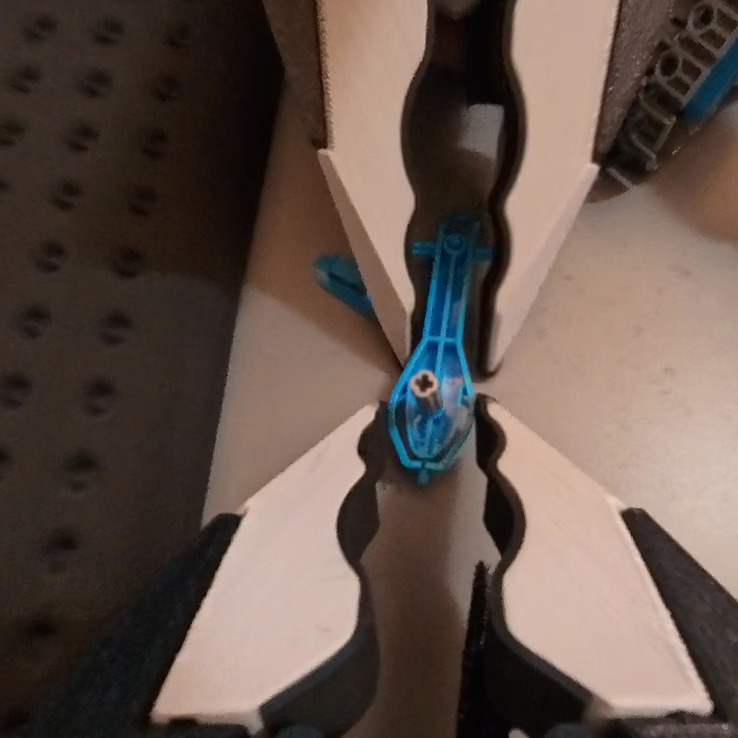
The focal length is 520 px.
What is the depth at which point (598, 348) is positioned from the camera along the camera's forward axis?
0.17m

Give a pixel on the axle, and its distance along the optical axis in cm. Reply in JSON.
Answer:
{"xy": [420, 393], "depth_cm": 14.0}

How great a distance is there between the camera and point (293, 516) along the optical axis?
92 millimetres

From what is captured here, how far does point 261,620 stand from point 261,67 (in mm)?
201

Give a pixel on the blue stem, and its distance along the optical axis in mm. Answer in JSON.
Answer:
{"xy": [446, 302], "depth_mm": 170}

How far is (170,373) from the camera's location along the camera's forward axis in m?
0.16

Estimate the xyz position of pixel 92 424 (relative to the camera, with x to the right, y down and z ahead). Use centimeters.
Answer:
(-7.5, 1.7, 15.6)

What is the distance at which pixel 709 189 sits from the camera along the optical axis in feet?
0.62

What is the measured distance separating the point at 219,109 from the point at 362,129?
0.265 ft

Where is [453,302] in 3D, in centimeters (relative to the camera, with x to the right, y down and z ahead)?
(2.9, -2.0, 17.2)

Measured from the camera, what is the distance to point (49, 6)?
0.22 metres

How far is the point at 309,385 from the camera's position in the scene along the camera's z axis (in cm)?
17.5

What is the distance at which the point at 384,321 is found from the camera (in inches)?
6.39

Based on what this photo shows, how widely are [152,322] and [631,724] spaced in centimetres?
15.8

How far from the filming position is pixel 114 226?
0.18 m

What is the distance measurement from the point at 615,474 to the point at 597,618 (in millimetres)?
99
